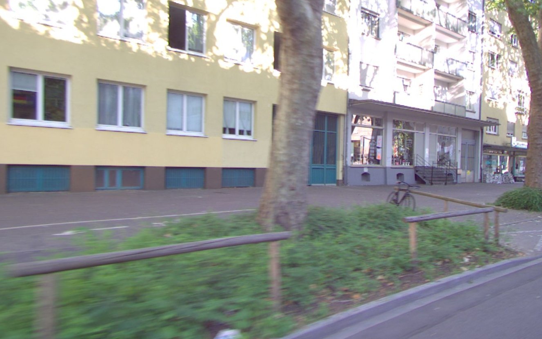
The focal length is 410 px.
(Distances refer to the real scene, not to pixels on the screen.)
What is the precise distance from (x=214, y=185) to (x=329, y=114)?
8103 mm

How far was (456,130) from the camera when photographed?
30040 mm

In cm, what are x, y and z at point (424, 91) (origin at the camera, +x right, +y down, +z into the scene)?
(1067, -520, 2750)

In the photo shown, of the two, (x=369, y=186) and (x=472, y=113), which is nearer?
(x=369, y=186)

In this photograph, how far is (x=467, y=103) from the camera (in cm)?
2980

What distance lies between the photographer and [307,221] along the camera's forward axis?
6.99 metres

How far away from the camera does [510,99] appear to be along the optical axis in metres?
35.4

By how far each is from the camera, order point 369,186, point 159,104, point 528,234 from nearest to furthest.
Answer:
1. point 528,234
2. point 159,104
3. point 369,186

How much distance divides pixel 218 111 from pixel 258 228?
12099 millimetres

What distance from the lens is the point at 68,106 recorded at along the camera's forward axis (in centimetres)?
1481

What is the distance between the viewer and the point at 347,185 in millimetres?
22099

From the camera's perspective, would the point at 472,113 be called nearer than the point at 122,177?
No

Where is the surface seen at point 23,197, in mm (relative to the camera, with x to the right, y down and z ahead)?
(-7477, 822, 12800)

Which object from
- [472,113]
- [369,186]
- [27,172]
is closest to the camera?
[27,172]

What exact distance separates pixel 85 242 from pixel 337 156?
687 inches

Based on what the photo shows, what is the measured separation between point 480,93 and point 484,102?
2.81ft

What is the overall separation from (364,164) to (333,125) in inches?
118

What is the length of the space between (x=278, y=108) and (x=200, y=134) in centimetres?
1087

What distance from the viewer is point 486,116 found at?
32688mm

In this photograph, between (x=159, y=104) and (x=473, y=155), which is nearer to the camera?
(x=159, y=104)

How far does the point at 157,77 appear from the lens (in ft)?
53.6

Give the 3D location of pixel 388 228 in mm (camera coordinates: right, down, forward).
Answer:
(2121, 1030, 7177)

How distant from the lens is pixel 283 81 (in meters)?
7.04
